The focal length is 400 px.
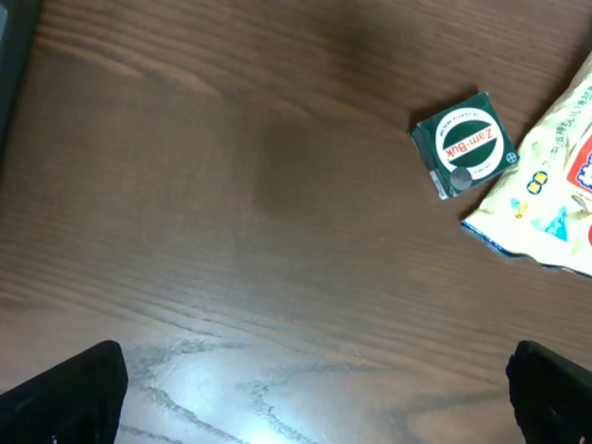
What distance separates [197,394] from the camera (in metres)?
0.296

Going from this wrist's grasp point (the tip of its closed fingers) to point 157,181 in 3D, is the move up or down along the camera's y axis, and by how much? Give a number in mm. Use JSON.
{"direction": "up", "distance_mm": 64}

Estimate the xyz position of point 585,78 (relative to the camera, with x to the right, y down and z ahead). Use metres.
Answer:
(0.220, -0.109, 0.292)

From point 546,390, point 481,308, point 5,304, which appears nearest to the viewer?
point 546,390

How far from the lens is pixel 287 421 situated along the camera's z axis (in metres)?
0.300

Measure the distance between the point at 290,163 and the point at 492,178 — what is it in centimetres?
16.9

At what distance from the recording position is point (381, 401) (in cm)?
30.7

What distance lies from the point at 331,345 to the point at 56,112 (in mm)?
269

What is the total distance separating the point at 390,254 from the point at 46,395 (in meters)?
0.270

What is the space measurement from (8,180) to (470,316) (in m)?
0.364

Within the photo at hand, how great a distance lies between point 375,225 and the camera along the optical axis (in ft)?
1.034

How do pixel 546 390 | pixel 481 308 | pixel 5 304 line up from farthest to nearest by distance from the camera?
pixel 481 308, pixel 5 304, pixel 546 390

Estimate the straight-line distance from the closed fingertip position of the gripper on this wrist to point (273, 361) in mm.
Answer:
220

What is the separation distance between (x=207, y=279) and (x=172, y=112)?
0.129 metres

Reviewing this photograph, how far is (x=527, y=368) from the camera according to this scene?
3.34 inches

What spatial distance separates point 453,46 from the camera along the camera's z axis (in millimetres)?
330

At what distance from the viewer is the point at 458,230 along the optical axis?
0.321m

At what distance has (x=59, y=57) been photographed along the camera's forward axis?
0.994 ft

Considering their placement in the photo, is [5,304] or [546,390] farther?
[5,304]

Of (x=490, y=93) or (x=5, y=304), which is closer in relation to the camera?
(x=5, y=304)

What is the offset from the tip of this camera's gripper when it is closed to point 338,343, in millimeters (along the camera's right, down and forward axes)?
(30, 60, 212)

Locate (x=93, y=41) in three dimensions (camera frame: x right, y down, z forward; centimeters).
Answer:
(-15.2, -13.6, 30.6)

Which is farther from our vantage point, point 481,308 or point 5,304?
point 481,308

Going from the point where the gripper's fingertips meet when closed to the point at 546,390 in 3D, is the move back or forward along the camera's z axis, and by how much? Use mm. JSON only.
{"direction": "back", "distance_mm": 18}

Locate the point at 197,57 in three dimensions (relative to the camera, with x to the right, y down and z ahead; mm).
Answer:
(-75, -127, 312)

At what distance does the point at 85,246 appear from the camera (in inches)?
11.66

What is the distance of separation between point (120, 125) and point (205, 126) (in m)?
0.062
